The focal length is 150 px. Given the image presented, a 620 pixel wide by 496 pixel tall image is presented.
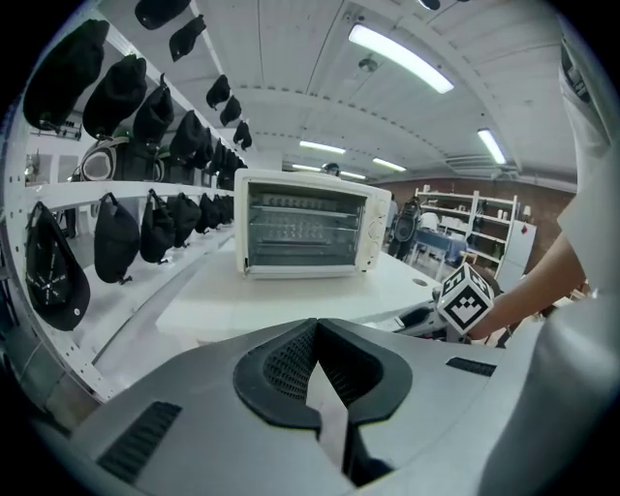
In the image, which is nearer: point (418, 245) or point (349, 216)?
point (349, 216)

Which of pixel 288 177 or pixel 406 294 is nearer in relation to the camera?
pixel 288 177

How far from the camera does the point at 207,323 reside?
0.750ft

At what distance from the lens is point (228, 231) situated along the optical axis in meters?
1.489

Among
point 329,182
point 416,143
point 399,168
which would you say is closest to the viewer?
point 329,182

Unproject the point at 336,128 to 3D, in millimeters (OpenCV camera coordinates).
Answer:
(544, -2874, 2964)

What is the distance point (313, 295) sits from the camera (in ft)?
1.172

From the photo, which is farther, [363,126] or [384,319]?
[363,126]

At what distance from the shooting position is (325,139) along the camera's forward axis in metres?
3.687

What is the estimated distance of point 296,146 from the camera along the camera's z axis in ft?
14.305

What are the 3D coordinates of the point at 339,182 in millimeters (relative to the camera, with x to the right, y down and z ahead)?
(64, -163, 350)

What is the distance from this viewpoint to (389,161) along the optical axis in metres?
4.316

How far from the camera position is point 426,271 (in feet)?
8.513

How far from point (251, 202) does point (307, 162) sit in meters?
5.636

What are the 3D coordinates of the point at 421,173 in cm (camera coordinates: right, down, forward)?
(362.5, -246.2, 398.8)

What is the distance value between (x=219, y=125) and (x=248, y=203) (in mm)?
1966

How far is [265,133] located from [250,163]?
131.6 cm

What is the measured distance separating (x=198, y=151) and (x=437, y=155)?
15.740 ft

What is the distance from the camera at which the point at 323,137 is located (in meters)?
3.521

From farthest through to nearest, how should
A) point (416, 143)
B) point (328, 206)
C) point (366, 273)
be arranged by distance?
point (416, 143)
point (366, 273)
point (328, 206)

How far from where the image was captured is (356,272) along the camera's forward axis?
1.493 ft

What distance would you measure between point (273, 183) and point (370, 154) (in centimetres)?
515.0

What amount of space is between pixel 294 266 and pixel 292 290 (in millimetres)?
69
